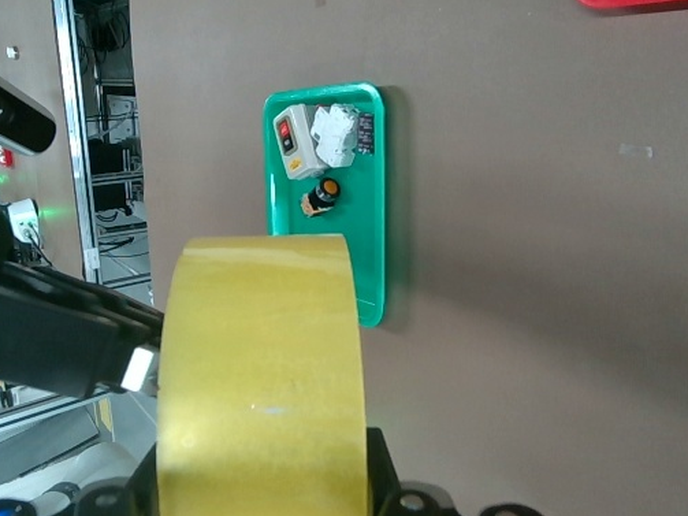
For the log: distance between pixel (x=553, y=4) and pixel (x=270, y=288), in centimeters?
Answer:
About 51.4cm.
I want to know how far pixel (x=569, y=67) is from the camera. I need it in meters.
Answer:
0.518m, roughly.
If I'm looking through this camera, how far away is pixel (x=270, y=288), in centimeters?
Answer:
It's about 12.8cm away.
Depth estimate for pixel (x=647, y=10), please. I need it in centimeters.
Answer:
About 46.3cm from the camera.
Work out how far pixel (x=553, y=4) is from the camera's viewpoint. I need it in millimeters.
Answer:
I'd say 519mm.
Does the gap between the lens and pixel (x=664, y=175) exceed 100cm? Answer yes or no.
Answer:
no
